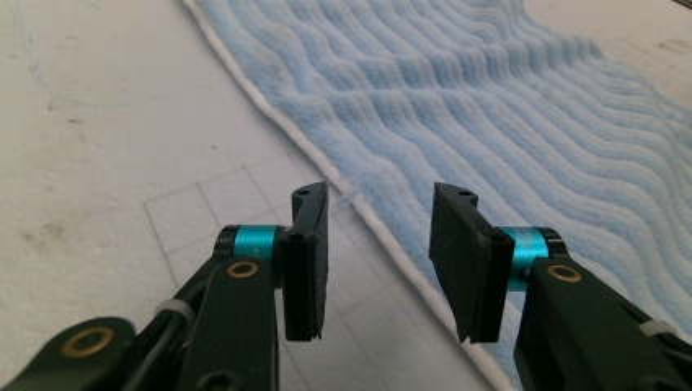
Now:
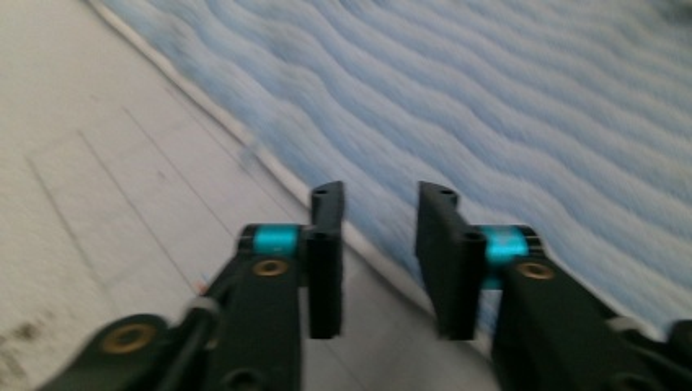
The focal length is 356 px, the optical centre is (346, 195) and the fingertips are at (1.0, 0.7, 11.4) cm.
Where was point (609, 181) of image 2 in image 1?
out of view
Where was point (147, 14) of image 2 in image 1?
[249, 49]
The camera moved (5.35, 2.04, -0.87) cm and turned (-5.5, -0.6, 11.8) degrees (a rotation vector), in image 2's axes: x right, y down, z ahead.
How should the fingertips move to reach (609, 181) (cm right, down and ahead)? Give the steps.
Match in image 1: out of view, so can't triangulate
Depth by eye ≈ 14.3 cm
Right of the camera = (x - centre x) × depth / focal length = (609 - 346) × 14.3 / 356 = 10.6 cm
Down from the camera = (y - centre y) × depth / focal length = (181 - 195) × 14.3 / 356 = -0.6 cm
From the fingertips = (right, down, depth) - fingertips = (10.6, -0.6, 14.3) - (1.0, 0.7, 11.4) = (9.6, -1.3, 2.9) cm
Between the fingers? no
